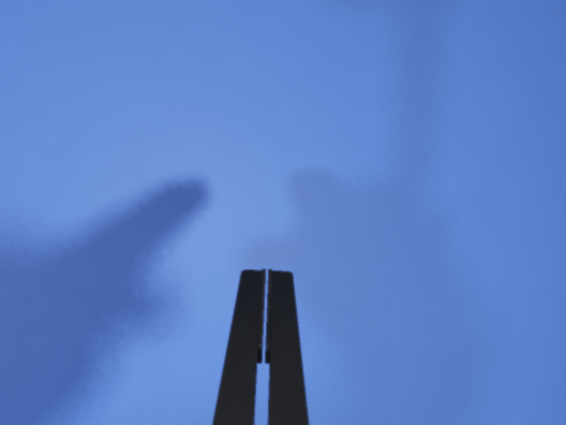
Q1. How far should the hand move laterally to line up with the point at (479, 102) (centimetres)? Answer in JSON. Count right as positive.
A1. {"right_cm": 13.6}

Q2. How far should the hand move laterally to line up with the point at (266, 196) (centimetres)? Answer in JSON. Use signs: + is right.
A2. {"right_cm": -0.3}

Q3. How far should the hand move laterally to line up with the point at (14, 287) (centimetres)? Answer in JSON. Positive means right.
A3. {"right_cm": -11.7}

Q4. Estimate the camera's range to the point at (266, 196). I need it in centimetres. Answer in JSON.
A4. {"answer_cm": 22.4}

